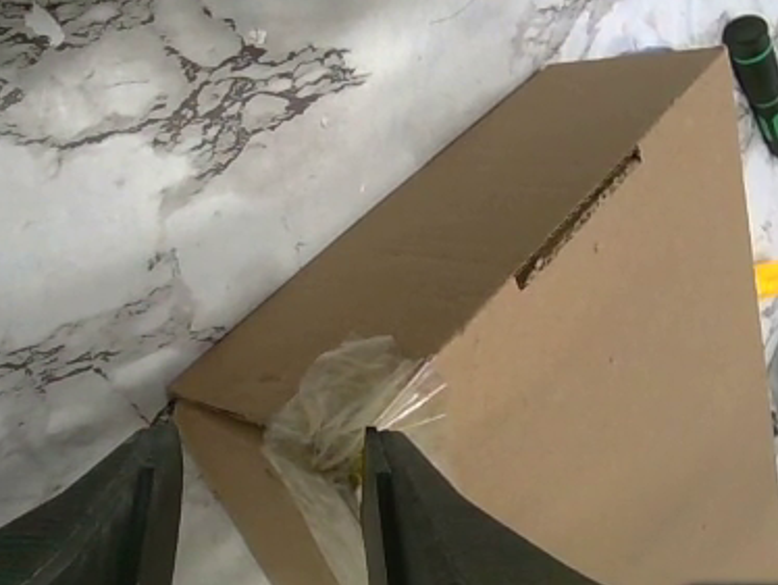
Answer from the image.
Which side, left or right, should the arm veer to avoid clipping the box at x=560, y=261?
left

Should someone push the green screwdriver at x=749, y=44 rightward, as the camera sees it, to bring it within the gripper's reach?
no

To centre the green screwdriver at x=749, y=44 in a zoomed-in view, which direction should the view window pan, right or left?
right

